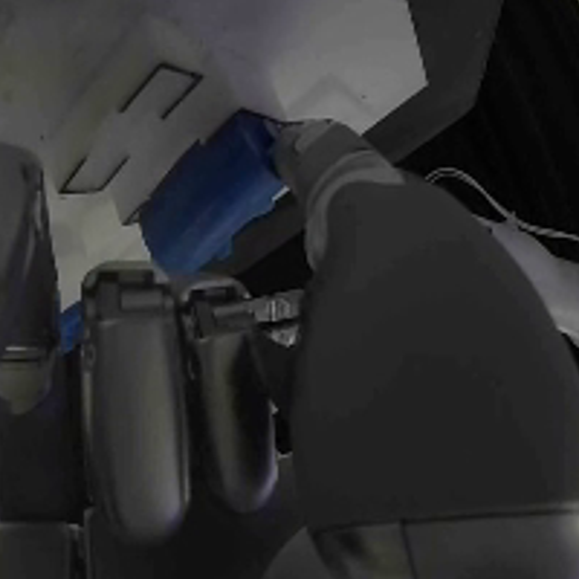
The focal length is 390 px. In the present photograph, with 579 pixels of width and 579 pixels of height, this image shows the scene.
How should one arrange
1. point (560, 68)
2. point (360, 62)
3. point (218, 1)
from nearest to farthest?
point (218, 1), point (360, 62), point (560, 68)

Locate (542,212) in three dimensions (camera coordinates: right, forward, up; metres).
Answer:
(0.859, 1.145, 0.188)

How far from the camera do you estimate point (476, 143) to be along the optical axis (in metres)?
1.191

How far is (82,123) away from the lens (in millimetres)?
103

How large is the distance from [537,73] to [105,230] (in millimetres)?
1382

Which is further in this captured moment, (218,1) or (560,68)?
(560,68)

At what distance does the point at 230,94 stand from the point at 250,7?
24mm

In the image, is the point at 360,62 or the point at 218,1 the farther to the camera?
the point at 360,62

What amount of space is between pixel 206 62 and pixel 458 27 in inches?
8.46

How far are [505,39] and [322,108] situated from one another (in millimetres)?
1257

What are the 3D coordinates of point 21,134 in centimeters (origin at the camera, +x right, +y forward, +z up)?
(-8.1, 9.7, 3.6)

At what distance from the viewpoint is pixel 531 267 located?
0.455m

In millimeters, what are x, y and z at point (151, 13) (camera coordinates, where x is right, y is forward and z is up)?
(-37, 89, 59)

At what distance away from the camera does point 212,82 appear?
4.37 inches

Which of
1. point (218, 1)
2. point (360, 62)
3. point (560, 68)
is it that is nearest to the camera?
point (218, 1)

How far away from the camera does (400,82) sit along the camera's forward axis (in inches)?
10.39

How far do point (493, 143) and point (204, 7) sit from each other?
132.7 cm

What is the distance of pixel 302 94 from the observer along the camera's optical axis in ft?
0.611

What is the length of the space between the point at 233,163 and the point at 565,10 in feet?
4.754

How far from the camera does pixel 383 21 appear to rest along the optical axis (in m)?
0.167

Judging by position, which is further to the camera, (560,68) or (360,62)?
(560,68)

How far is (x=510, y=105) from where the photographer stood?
1121mm

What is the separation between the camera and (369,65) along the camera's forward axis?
203mm
